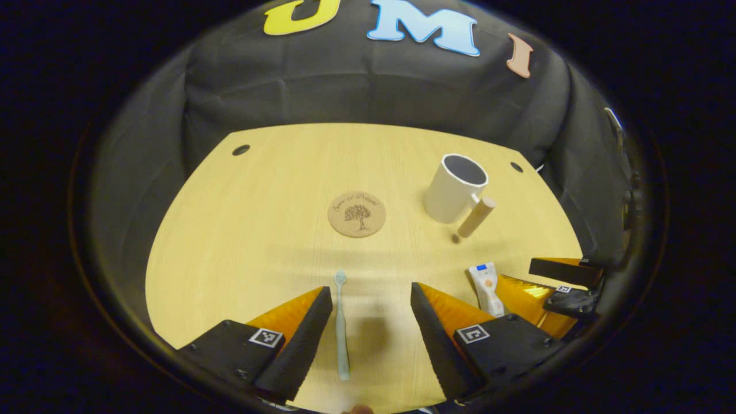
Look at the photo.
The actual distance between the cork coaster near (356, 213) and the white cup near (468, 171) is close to 22 centimeters.
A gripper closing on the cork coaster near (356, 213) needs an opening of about 10 centimeters.
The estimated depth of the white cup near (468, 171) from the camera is 29 centimeters.
